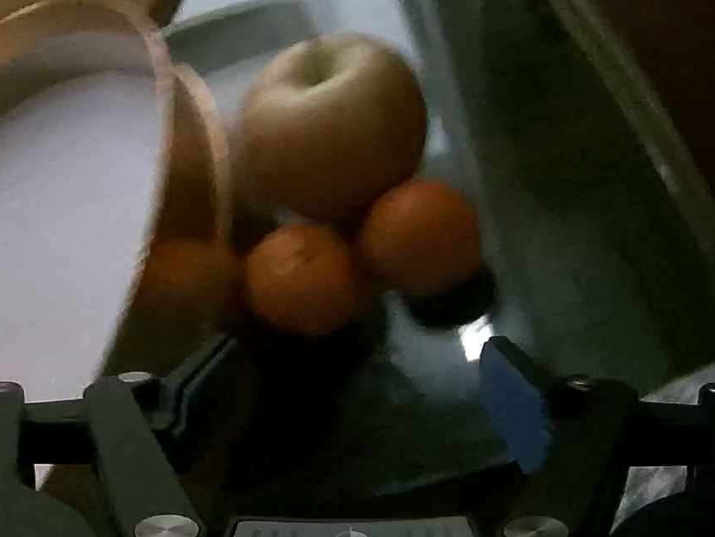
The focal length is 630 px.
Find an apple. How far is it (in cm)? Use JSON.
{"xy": [333, 118], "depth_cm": 22.1}
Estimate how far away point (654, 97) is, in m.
0.282
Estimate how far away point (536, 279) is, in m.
0.257
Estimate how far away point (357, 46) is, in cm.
23.5
